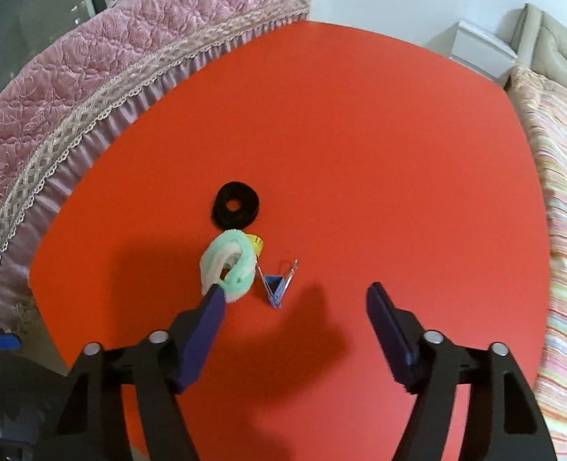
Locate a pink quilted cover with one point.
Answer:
[92,68]

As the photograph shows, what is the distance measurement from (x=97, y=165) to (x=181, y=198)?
15.9cm

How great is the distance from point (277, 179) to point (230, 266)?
9.3 centimetres

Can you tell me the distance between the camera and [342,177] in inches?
7.93

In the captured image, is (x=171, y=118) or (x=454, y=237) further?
(x=171, y=118)

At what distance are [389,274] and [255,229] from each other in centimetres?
10.2

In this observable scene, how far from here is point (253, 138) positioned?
23.1cm

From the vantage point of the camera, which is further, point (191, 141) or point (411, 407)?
point (191, 141)

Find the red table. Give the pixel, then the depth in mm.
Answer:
(333, 133), 228 mm

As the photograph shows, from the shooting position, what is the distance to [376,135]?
22.5 cm

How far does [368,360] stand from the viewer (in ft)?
0.44

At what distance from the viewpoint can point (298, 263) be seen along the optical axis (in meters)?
0.17

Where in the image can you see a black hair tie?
[235,205]

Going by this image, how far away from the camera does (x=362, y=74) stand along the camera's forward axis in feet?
0.95

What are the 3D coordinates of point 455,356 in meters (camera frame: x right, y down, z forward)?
(0.055, 0.042, 0.059)

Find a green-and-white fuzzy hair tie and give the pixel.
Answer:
(229, 265)

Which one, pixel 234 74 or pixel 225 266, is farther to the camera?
pixel 234 74

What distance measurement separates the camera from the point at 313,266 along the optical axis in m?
0.17

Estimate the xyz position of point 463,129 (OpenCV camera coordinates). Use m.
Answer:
(0.223, -0.125, 0.231)

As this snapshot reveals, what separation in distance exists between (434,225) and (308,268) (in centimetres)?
10.9

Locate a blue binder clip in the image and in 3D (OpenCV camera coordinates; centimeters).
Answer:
[276,285], at (-0.4, 3.3, 14.6)

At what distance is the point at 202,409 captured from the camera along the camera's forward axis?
125 mm
